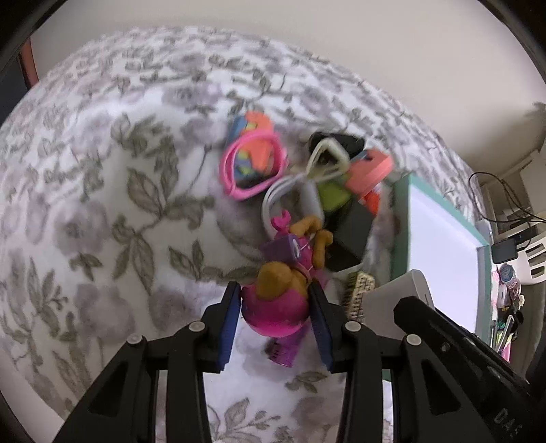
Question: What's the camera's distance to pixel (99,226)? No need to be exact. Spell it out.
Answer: Fourteen centimetres.

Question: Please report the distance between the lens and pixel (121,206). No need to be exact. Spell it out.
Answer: Fifteen centimetres.

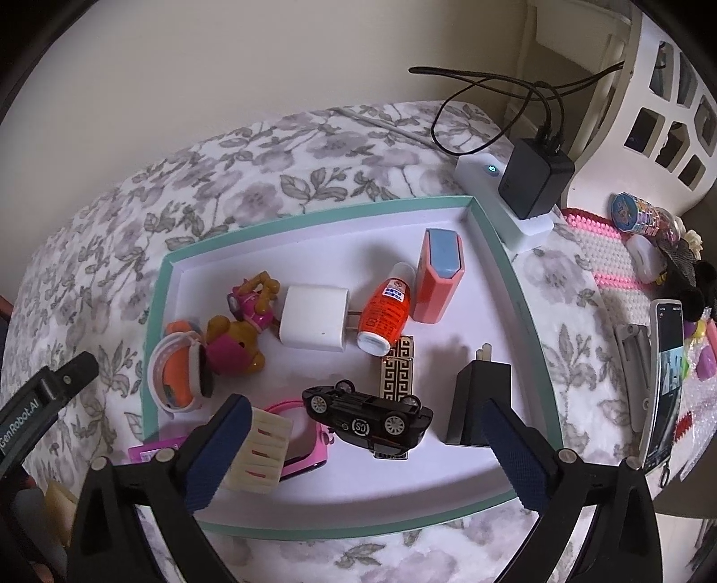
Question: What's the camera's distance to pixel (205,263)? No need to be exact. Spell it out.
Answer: Twenty-three centimetres.

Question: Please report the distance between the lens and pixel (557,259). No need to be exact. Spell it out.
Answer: Twenty-two centimetres.

